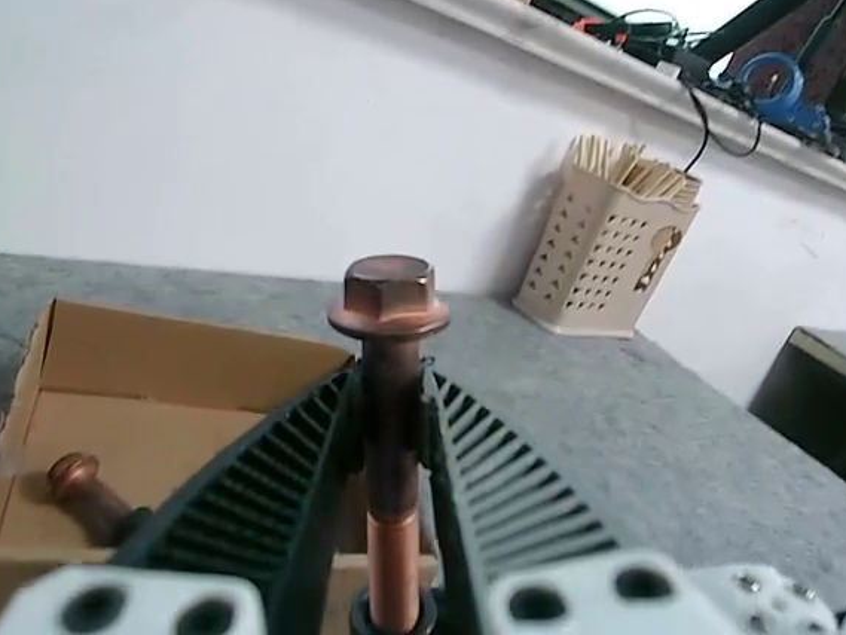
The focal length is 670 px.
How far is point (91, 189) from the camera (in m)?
0.434
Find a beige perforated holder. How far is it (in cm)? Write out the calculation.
Location: (604, 252)
Opposite edges: (574, 334), (630, 192)
Span in the image = sqrt((630 - 574)^2 + (334 - 192)^2) = 153 px
Physical span: about 14.9 cm
Distance from the camera = focal length * physical span / span in the image = 670 * 14.9 / 153 = 65.2 cm
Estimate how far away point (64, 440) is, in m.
0.301
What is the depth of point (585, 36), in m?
0.558
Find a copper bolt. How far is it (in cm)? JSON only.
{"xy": [390, 368], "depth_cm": 12.0}
